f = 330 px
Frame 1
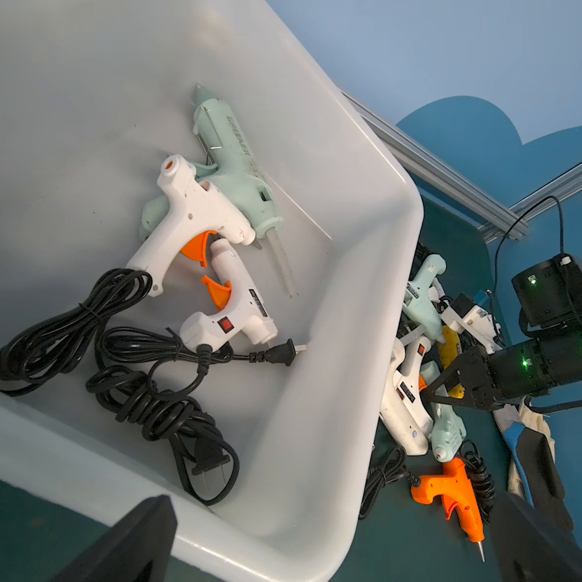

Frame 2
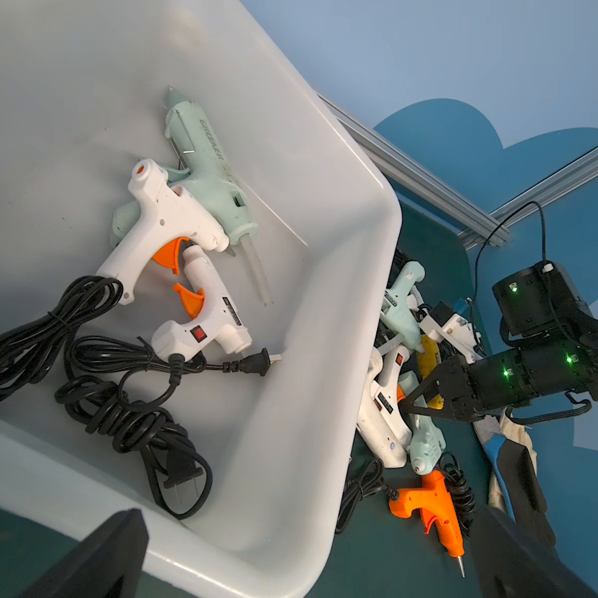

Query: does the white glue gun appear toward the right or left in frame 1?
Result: Left.
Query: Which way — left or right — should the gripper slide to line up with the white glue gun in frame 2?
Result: Left.
